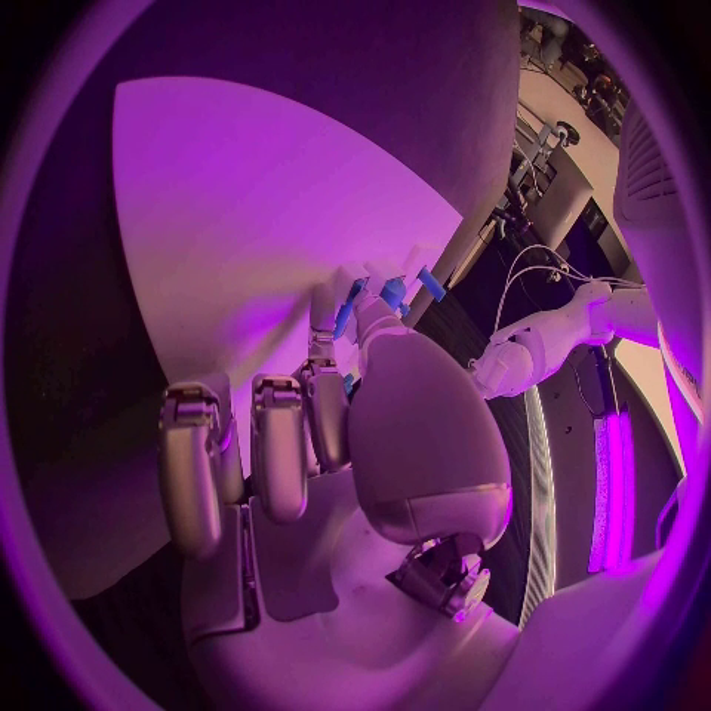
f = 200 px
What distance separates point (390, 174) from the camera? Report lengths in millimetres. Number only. 101
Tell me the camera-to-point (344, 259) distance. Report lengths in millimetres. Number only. 128
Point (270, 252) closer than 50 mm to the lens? no
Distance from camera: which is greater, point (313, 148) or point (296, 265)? point (296, 265)
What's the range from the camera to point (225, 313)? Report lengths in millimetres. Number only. 82
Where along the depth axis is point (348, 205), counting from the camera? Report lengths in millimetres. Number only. 97
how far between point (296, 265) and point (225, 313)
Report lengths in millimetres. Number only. 41
